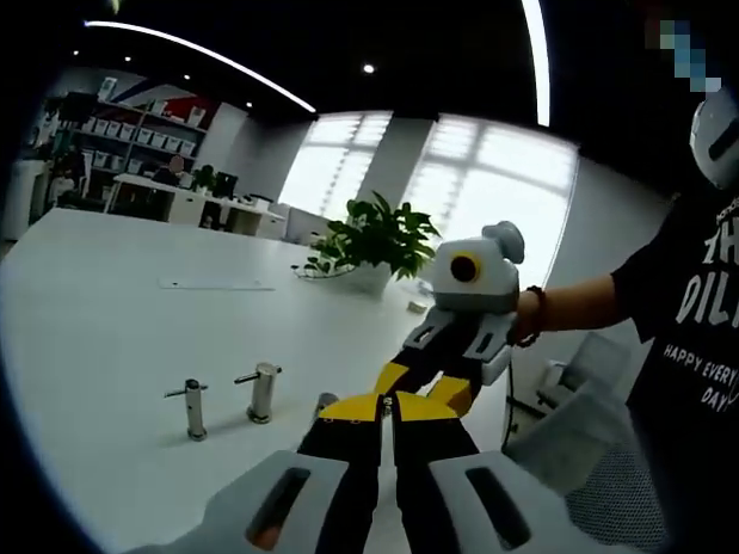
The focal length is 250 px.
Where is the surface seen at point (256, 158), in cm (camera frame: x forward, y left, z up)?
(500.4, 266.3, 276.2)

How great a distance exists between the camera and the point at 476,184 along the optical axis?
2.446 metres

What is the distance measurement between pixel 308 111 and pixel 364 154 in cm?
203.9

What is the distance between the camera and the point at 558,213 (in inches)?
77.51

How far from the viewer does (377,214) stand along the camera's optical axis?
910 millimetres

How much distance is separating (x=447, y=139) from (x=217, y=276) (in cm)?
301.6

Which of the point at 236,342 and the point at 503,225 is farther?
the point at 236,342

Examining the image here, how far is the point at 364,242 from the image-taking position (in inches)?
34.22

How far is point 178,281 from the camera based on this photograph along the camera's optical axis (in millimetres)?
404

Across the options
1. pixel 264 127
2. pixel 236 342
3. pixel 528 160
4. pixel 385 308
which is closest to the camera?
pixel 236 342

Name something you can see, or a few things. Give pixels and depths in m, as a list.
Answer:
- potted plant (373, 237): 0.862 m

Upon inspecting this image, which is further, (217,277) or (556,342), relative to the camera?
(556,342)

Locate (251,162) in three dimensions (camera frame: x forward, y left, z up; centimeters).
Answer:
(491.7, 272.4, 260.5)

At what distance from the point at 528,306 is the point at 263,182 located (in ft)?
17.985

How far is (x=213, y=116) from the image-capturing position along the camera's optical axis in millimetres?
3750

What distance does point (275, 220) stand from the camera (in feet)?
10.927

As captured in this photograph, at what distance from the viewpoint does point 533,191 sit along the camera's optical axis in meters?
2.118

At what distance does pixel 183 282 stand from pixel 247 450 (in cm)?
38.5
